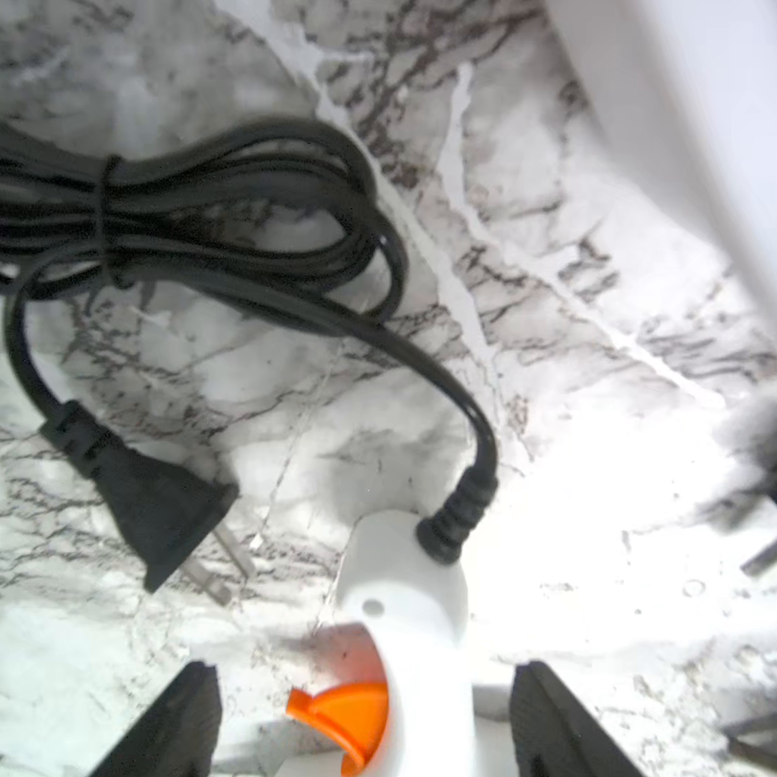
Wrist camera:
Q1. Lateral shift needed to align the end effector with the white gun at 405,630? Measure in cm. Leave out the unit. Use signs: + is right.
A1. 1.1

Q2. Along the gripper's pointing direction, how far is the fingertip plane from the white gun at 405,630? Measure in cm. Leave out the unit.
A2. 1.0

